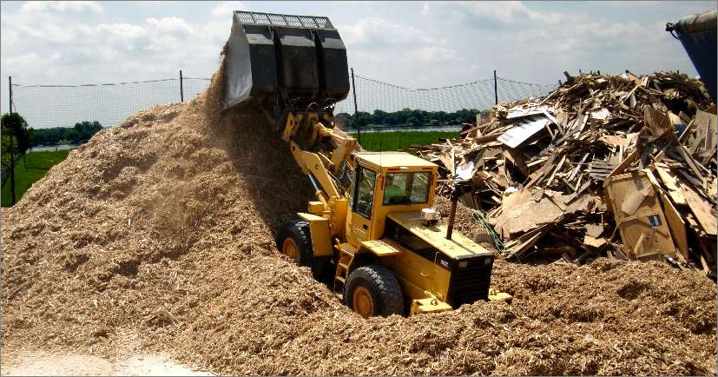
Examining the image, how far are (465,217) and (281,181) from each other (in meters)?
3.58

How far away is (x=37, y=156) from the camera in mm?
20953

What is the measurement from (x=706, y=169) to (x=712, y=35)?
606 centimetres

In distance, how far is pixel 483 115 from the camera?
16.8 metres

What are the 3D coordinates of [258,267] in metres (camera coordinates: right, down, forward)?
(-1.43, 1.12, 9.36)

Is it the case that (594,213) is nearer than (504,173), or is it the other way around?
(594,213)

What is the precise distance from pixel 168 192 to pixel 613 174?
7.68 metres

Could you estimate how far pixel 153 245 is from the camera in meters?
10.3

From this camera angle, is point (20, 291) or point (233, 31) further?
point (233, 31)

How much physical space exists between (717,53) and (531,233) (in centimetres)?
571

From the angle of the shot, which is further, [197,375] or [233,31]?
[233,31]

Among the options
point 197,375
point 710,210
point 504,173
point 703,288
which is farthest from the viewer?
point 504,173

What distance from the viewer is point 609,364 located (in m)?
6.44

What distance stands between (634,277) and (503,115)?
23.2ft

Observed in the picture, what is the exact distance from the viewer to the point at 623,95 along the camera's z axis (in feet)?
47.7

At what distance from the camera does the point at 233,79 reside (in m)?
12.3

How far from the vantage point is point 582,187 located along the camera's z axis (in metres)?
12.0

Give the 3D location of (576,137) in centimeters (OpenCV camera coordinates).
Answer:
(443, -103, 1337)

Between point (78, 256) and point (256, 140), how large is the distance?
3814mm

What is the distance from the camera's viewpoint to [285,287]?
28.0ft

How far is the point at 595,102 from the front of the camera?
1462 centimetres

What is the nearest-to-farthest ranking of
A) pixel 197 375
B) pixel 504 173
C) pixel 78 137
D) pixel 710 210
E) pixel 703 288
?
pixel 197 375
pixel 703 288
pixel 710 210
pixel 504 173
pixel 78 137

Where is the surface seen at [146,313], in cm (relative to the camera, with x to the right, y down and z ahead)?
(-288, 169, 891)
